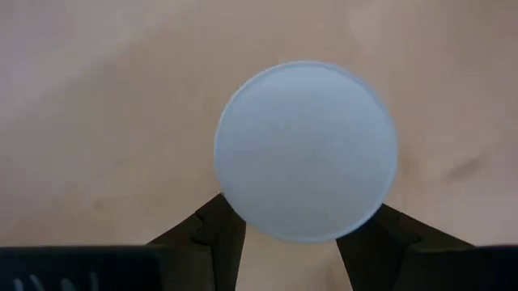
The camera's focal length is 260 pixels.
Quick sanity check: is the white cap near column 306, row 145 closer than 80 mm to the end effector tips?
yep
